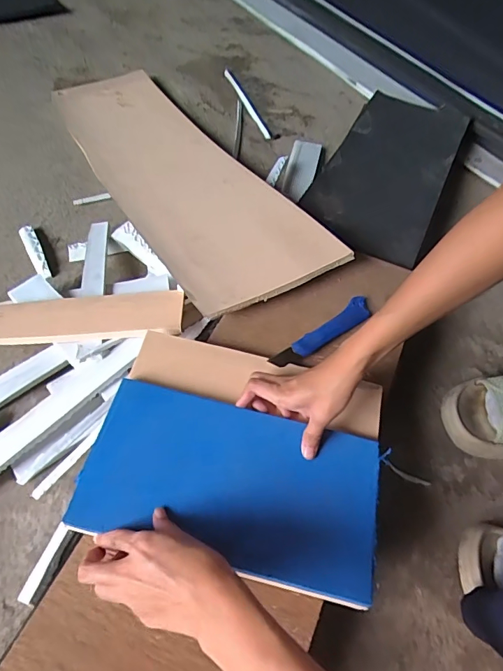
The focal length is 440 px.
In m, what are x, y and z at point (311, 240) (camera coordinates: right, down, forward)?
(0.084, -0.135, 0.615)

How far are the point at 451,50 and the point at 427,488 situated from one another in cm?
85.8

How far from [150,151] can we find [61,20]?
0.745 metres

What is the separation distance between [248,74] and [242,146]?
1.100 feet

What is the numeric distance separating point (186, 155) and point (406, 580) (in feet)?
2.362

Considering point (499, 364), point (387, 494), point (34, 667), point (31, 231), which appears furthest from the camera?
point (31, 231)

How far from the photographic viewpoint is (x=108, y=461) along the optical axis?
1.413 ft

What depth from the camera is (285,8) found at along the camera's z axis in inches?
52.86

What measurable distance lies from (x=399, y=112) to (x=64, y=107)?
2.322 feet

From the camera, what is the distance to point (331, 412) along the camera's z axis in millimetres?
419

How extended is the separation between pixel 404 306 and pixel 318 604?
0.279 metres

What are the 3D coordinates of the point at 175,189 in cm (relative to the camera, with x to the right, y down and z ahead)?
(-12.2, -23.4, 69.8)

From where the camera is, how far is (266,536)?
408 mm

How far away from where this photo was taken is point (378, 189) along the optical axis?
2.575 feet

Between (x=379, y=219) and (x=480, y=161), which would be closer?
(x=379, y=219)

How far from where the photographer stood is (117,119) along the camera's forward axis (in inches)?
34.58

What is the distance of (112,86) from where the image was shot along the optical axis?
96.5cm

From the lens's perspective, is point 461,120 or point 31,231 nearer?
point 31,231

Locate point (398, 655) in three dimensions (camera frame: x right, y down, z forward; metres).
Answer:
(0.146, 0.319, 0.434)

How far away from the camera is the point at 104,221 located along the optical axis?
0.712m

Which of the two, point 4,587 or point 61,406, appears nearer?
point 4,587

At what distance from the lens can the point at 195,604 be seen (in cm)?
30.5

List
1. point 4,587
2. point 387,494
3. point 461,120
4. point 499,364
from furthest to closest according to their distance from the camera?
point 461,120, point 499,364, point 387,494, point 4,587
